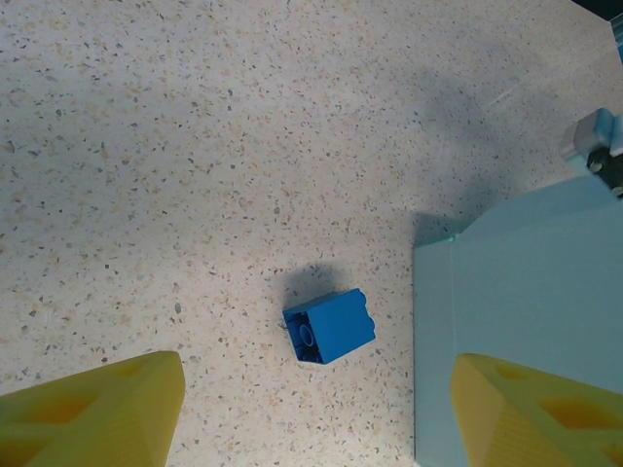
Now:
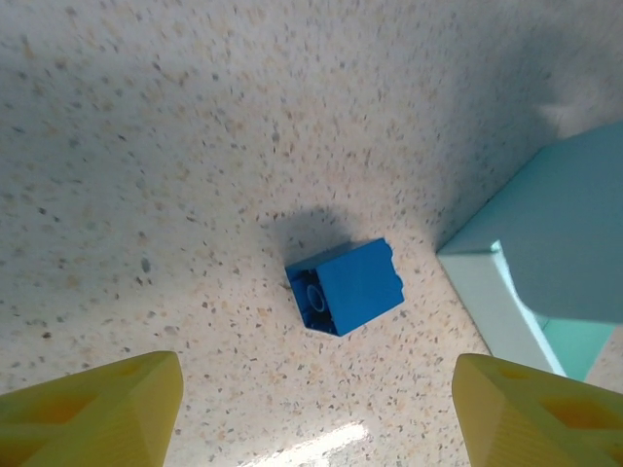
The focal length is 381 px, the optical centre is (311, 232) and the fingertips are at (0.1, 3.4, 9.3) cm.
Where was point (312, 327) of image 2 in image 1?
[304, 359]
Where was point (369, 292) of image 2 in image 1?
[347, 330]
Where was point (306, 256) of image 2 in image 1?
[299, 303]
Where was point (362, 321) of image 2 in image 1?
[342, 353]
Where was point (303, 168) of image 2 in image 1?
[297, 234]
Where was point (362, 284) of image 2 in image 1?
[342, 324]
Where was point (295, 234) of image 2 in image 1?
[291, 286]
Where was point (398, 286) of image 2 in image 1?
[371, 326]
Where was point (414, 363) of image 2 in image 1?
[388, 393]
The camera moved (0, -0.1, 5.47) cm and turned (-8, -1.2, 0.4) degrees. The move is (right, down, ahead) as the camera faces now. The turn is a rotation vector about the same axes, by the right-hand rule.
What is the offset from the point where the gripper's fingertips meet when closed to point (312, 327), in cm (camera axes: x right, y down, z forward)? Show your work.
Match in image 1: (304, 359)
Lens distortion: small
With the camera's turn undone = (304, 359) rotated by (8, 1.2, -0.4) degrees = (313, 302)
Parallax in y = 302 - 327 = -25 px
Pixels from centre = 302 - 232 = 70 px
Depth = (focal length * move down - pixels from centre * move ahead) / parallax = (381 * (-0.1) - 70 * 5.47) / (-25) = (-38.1 - 382.9) / (-25) = -421 / (-25) = 16.8 cm
Right of the camera = (x - centre x) * depth / focal length = (312 - 311) * 16.8 / 381 = 0.0 cm
Down from the camera = (y - centre y) * depth / focal length = (327 - 232) * 16.8 / 381 = 4.2 cm
Offset = (right, down, depth) - fingertips = (0.0, 4.2, 16.8) - (0.1, 3.4, 9.3) = (-0.1, 0.8, 7.5) cm
Between the fingers? no
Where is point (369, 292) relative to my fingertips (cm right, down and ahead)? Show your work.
Match in image 1: (347, 330)
Lens distortion: small
With the camera's turn undone = (347, 330) rotated by (8, 1.2, -0.4) degrees = (355, 275)
Parallax in y = 275 - 292 = -17 px
Pixels from centre = 275 - 232 = 43 px
Depth = (focal length * move down - pixels from centre * move ahead) / parallax = (381 * (-0.1) - 43 * 5.47) / (-17) = (-38.1 - 235.21) / (-17) = -273.31 / (-17) = 16.1 cm
Right of the camera = (x - centre x) * depth / focal length = (369 - 311) * 16.1 / 381 = 2.5 cm
Down from the camera = (y - centre y) * depth / focal length = (292 - 232) * 16.1 / 381 = 2.5 cm
Offset = (right, down, depth) - fingertips = (2.5, 2.5, 16.1) - (0.1, 3.4, 9.3) = (2.4, -0.9, 6.8) cm
Between the fingers? no
